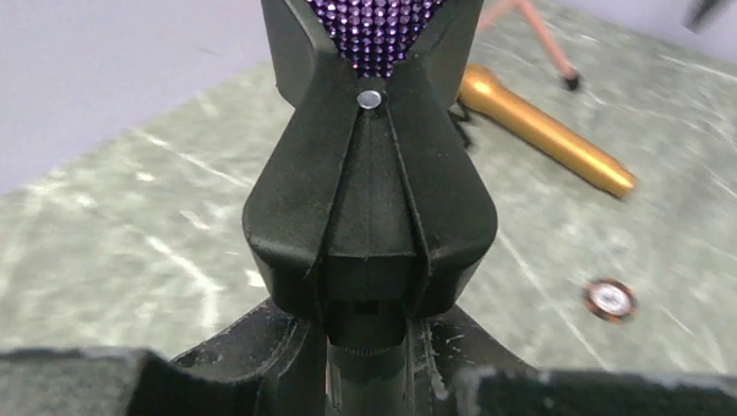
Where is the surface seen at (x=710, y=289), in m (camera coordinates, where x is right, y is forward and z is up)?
(0.282, 0.417, -0.067)

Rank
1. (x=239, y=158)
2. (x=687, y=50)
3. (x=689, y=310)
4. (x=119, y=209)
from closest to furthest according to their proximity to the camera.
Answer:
(x=689, y=310), (x=119, y=209), (x=239, y=158), (x=687, y=50)

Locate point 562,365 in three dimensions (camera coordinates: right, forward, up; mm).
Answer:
(144, 386, -117)

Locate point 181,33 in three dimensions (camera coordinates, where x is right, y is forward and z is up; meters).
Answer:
(-0.216, 0.621, 0.203)

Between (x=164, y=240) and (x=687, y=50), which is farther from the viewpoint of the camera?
(x=687, y=50)

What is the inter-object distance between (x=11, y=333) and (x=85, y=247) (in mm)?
92

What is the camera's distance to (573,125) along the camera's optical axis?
0.572m

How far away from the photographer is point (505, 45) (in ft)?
2.281

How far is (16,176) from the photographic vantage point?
1.850 feet

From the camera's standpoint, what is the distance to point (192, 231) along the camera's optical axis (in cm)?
50.6

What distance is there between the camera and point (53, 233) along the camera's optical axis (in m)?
0.519

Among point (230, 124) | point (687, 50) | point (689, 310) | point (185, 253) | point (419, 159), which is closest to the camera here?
point (419, 159)

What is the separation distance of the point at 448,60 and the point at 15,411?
0.096 metres

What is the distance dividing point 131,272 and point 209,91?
0.899 feet

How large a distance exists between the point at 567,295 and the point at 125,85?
514 mm

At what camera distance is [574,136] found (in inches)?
20.23

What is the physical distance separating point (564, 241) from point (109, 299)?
39.8cm

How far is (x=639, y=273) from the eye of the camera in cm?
43.4

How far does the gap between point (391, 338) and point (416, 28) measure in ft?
0.200

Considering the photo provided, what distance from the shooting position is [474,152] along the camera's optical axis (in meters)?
0.554

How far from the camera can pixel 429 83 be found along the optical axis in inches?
3.81

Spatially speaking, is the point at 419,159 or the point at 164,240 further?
the point at 164,240

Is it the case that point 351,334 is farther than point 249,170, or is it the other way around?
point 249,170
